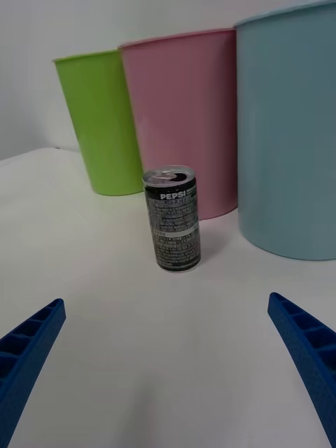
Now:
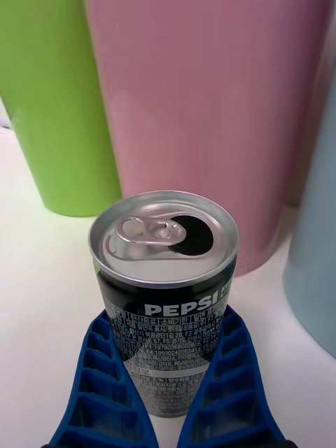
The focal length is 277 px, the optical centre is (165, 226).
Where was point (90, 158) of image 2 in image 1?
[124, 156]
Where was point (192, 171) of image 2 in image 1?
[178, 153]
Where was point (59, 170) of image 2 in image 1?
[105, 164]
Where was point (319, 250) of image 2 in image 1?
[239, 188]
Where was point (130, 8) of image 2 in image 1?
[147, 80]
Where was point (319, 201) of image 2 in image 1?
[237, 162]
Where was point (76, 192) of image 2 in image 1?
[115, 179]
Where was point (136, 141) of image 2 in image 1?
[150, 139]
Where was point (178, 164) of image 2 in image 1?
[171, 150]
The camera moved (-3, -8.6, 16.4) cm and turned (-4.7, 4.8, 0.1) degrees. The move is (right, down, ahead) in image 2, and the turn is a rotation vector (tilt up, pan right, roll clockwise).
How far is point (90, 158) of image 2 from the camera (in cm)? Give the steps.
Same point in image 1: (124, 156)
Lens distortion: small
Without the rotation = (124, 156) rotated by (4.7, -4.8, -0.1) degrees = (98, 130)
Shift in y = 130 - 158 = -28 px
Pixels from centre = 130 - 226 = -96 px
Depth = (focal length * move down - pixels from centre * move ahead) / shift = (277 * (-8.6) - (-96) * 16.4) / (-28) = (-2382.2 - (-1574.4)) / (-28) = -807.8 / (-28) = 28.8 cm
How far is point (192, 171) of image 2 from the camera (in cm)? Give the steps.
Same point in image 1: (178, 153)
Lens distortion: small
Without the rotation = (178, 153) rotated by (4.7, -4.8, -0.1) degrees = (155, 128)
Shift in y = 128 - 171 = -43 px
Pixels from centre = 128 - 226 = -98 px
Depth = (focal length * move down - pixels from centre * move ahead) / shift = (277 * (-8.6) - (-98) * 16.4) / (-43) = (-2382.2 - (-1607.2)) / (-43) = -775 / (-43) = 18.0 cm
